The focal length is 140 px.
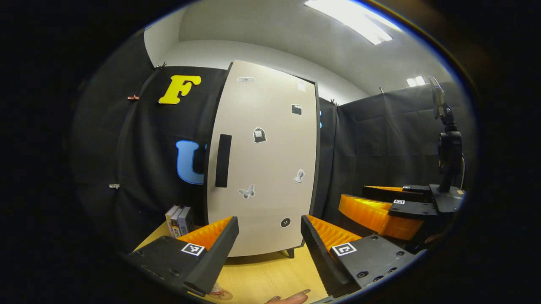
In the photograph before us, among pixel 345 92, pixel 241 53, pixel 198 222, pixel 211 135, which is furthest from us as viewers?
pixel 345 92

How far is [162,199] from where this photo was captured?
0.650m

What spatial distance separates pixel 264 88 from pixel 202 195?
77.7 cm

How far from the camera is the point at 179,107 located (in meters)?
0.753

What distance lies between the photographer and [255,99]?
433 millimetres

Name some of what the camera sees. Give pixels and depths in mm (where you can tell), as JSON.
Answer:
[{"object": "table", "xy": [262, 274]}, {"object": "black vertical handle", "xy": [223, 160], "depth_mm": 389}, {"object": "coaster", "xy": [220, 292]}, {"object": "black stand", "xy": [448, 160]}]

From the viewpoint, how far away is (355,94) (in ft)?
5.245

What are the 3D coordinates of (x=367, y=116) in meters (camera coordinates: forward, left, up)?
(1.011, -0.941, 0.408)

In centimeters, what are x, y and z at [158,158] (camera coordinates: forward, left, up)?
(67.1, 73.5, -3.4)

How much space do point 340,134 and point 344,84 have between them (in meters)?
1.047

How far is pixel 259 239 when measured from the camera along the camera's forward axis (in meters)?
0.401

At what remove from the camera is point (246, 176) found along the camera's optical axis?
1.336ft

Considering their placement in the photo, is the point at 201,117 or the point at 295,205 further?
the point at 201,117

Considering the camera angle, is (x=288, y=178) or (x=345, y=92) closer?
(x=288, y=178)

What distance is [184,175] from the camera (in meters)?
0.731

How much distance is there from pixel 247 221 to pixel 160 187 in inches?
27.55

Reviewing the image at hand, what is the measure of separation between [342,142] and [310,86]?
3.115 ft

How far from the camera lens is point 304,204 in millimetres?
458
